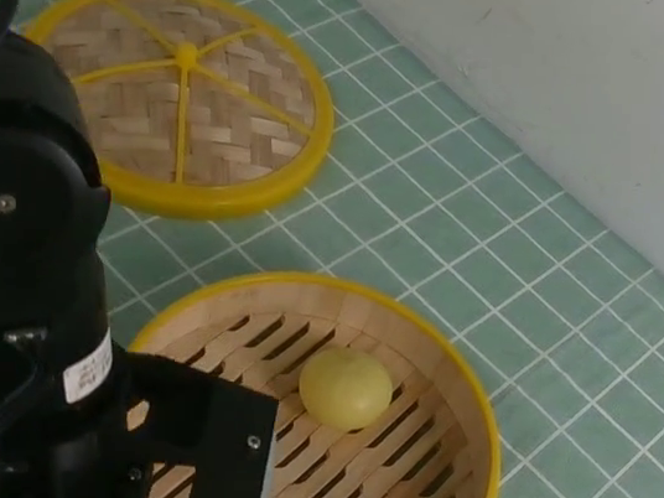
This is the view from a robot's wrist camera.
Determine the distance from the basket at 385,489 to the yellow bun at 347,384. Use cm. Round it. 7 cm.
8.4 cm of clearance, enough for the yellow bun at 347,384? Yes.
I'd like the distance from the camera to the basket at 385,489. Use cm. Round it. 66 cm.
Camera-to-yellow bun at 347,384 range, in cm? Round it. 66 cm.
